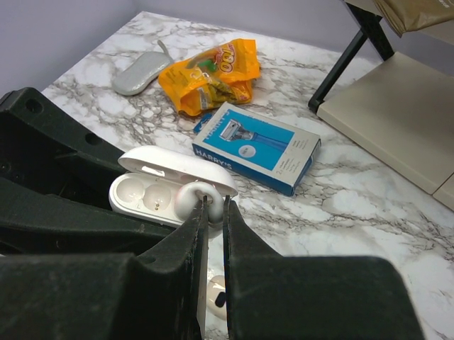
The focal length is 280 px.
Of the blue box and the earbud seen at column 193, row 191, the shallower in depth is the earbud.
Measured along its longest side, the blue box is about 7.7 inches.
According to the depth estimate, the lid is 5.7 inches from the camera.
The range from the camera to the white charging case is 5.9 inches.
